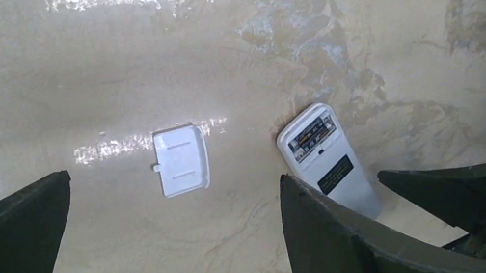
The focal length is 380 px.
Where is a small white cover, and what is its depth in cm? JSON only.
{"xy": [182, 167], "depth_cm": 27.7}
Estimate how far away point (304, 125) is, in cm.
29.7
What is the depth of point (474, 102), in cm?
39.8
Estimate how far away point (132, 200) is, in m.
0.27
